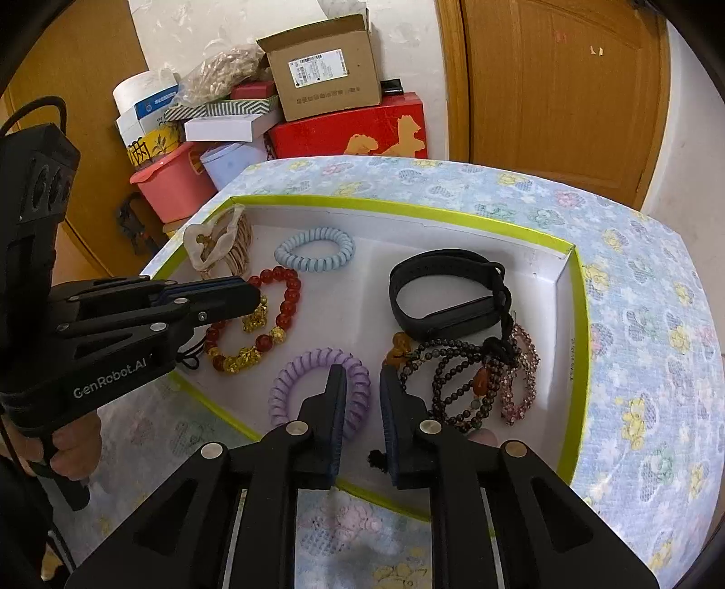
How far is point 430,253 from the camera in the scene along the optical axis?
0.517 feet

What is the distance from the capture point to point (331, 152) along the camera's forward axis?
64.6cm

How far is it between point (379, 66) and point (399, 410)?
845 millimetres

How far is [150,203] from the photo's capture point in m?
0.631

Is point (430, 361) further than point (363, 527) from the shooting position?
Yes

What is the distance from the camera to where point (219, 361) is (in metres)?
0.149

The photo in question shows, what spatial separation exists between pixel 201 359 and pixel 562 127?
1.024m

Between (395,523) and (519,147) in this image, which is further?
(519,147)

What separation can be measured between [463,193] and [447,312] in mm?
145

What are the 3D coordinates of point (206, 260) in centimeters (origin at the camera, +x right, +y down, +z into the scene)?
(-10.1, -2.9, 16.2)

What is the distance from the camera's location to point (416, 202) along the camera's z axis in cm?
22.0

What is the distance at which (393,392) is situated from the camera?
9.8cm

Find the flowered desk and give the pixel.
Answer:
(635, 281)

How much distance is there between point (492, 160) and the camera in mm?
727

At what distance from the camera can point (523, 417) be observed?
0.107 meters

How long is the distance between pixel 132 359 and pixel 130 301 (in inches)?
2.91

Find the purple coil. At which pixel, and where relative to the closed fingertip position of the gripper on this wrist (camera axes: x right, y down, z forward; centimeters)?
(295, 376), offset (-3.5, 0.1, 1.0)

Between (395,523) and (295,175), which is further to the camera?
(295,175)

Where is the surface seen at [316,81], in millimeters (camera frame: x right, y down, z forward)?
(-105, -527, 498)
